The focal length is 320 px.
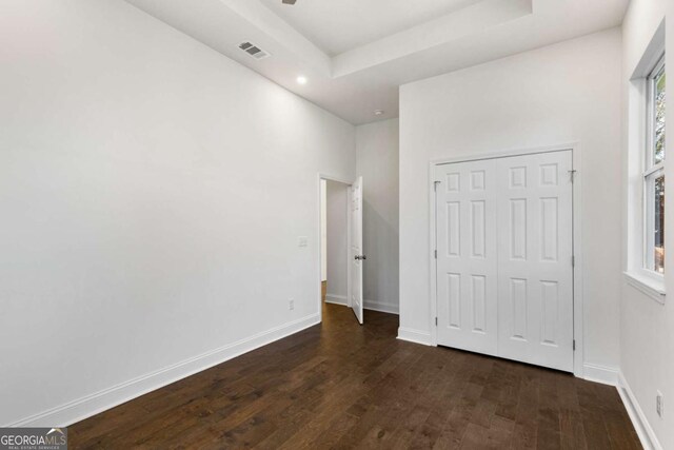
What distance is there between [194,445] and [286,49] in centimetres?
340

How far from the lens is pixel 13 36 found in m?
2.00

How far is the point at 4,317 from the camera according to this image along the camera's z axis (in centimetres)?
196

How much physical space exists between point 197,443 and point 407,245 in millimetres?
2787

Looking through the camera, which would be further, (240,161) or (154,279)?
(240,161)

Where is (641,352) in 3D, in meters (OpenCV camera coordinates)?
(2.07, 0.87, 2.14)

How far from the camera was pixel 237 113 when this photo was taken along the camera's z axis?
136 inches

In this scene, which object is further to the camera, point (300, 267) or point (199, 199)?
point (300, 267)

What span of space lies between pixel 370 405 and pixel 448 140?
280cm

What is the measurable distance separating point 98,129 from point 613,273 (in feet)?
14.4

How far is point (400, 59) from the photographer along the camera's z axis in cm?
334

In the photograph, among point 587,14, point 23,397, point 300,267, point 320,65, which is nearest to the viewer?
point 23,397

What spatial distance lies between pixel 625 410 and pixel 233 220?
3.71 metres

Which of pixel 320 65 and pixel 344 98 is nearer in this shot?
pixel 320 65

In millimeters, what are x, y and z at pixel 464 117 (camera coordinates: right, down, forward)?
(1412, -1185, 3484)

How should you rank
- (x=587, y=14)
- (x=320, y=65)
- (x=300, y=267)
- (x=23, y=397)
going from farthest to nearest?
(x=300, y=267), (x=320, y=65), (x=587, y=14), (x=23, y=397)

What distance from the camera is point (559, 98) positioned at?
9.83ft

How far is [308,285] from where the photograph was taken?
441 cm

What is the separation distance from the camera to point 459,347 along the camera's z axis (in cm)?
349

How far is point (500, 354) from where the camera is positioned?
10.7ft

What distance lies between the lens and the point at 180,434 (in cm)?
211

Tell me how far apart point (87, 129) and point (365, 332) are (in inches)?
140

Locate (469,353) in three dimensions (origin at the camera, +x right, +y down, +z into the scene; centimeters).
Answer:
(143, 139, 341)
